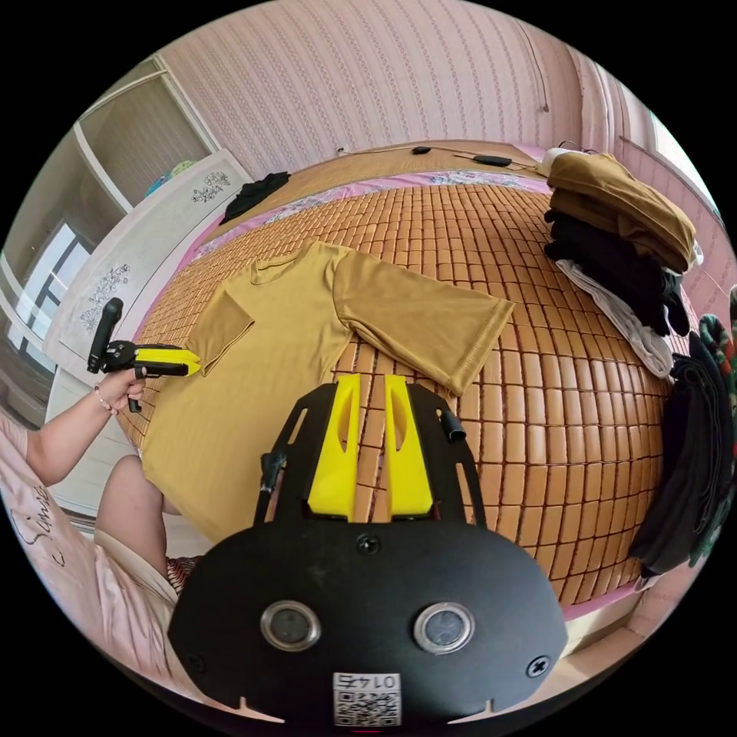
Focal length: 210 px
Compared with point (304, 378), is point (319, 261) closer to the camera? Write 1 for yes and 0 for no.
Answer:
0
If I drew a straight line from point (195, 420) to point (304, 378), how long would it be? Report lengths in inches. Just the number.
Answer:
8.5
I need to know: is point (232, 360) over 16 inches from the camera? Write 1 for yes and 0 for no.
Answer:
0
